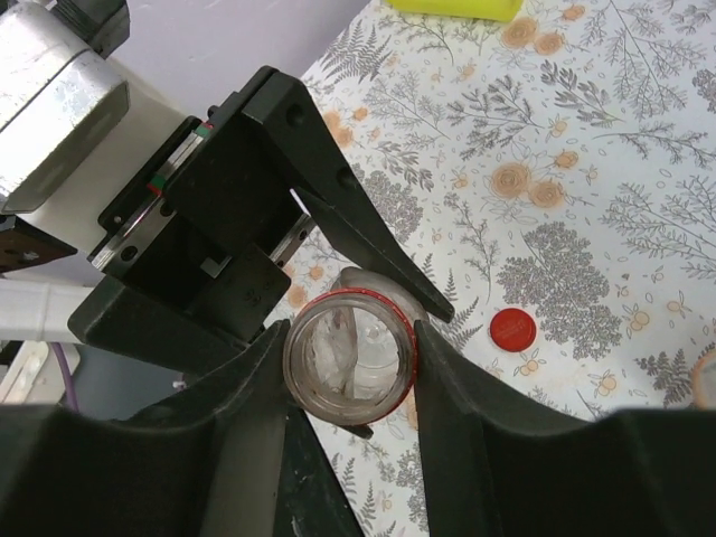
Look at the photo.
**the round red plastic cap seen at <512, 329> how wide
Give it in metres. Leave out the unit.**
0.040

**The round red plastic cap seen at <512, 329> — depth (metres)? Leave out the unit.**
0.400

